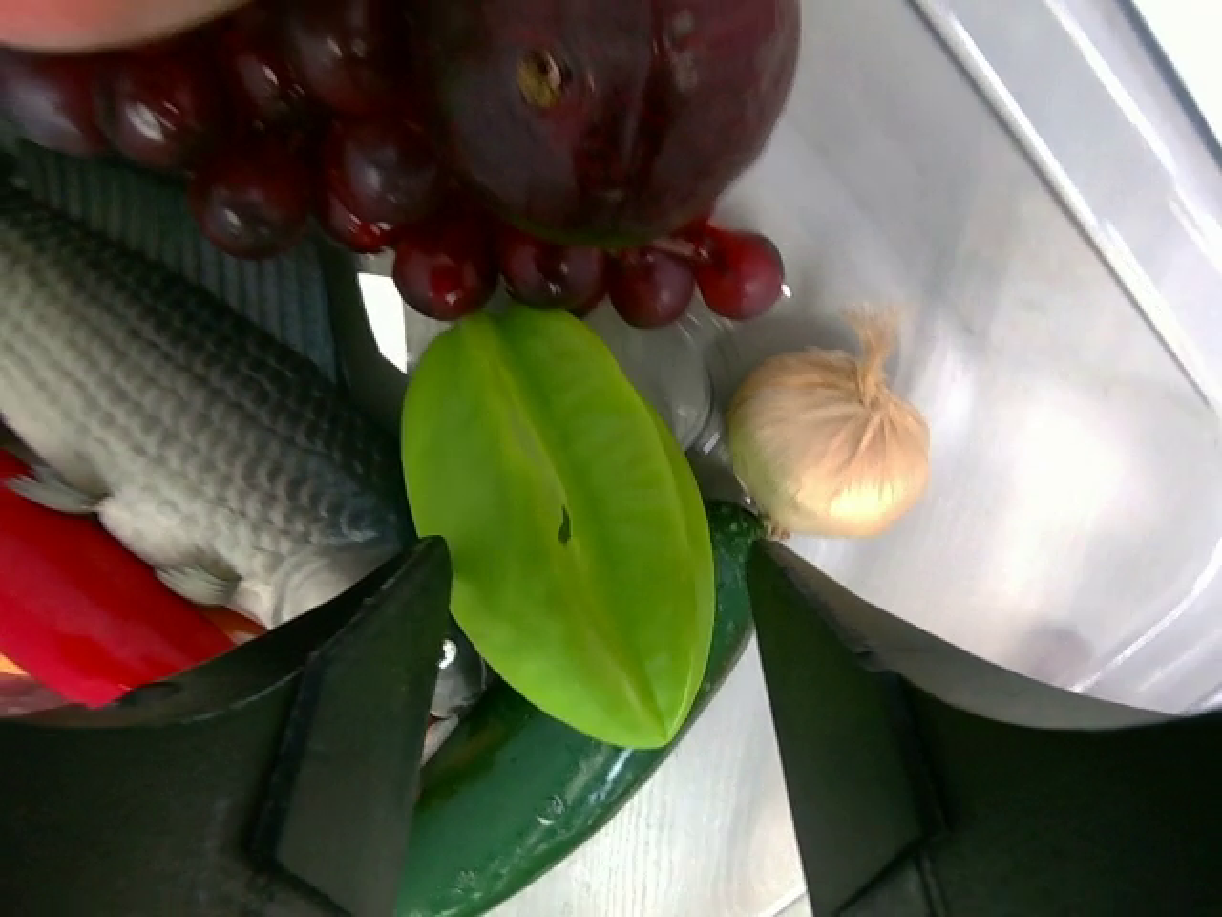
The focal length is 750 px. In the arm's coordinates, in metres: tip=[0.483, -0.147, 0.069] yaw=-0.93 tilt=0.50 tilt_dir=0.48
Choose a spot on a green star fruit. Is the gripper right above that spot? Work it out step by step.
Green star fruit: at (556, 518)
Spot straight below the gripper: (604, 562)
Offset right in the picture ≈ -0.009 m
Offset up in the picture ≈ 0.012 m
Picture right, in the arm's axes = (cos(yaw), sin(yaw)) = (cos(-0.93), sin(-0.93)) = (0.598, -0.802)
Picture up, in the arm's axes = (-sin(yaw), cos(yaw)) = (0.802, 0.598)
Move = offset right × picture right + offset up × picture up = -0.009 × (0.598, -0.802) + 0.012 × (0.802, 0.598) = (0.004, 0.014) m
Goal = tip + move = (0.483, -0.147) + (0.004, 0.014) = (0.487, -0.133) m
Length of the move = √(0.004² + 0.014²) = 0.015 m
Lined up (within 0.02 m)? 0.015 < 0.02, so yes
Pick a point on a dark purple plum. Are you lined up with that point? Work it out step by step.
Dark purple plum: at (611, 98)
Spot straight below the gripper: (604, 562)
Offset right in the picture ≈ -0.002 m
Offset up in the picture ≈ 0.081 m
Picture right, in the arm's axes = (cos(yaw), sin(yaw)) = (cos(-0.93), sin(-0.93)) = (0.598, -0.802)
Picture up, in the arm's axes = (-sin(yaw), cos(yaw)) = (0.802, 0.598)
Move = offset right × picture right + offset up × picture up = -0.002 × (0.598, -0.802) + 0.081 × (0.802, 0.598) = (0.064, 0.050) m
Goal = tip + move = (0.483, -0.147) + (0.064, 0.050) = (0.547, -0.097) m
Length of the move = √(0.064² + 0.050²) = 0.081 m
Lined up (within 0.02 m)? 0.081 ≥ 0.02, so no
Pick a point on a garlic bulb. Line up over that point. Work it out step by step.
Garlic bulb: at (825, 446)
Spot straight below the gripper: (604, 562)
Offset right in the picture ≈ 0.048 m
Offset up in the picture ≈ 0.019 m
Picture right, in the arm's axes = (cos(yaw), sin(yaw)) = (cos(-0.93), sin(-0.93)) = (0.598, -0.802)
Picture up, in the arm's axes = (-sin(yaw), cos(yaw)) = (0.802, 0.598)
Move = offset right × picture right + offset up × picture up = 0.048 × (0.598, -0.802) + 0.019 × (0.802, 0.598) = (0.044, -0.027) m
Goal = tip + move = (0.483, -0.147) + (0.044, -0.027) = (0.527, -0.174) m
Length of the move = √(0.044² + (-0.027)²) = 0.052 m
Lined up to begin with (within 0.02 m)? 0.052 ≥ 0.02, so no
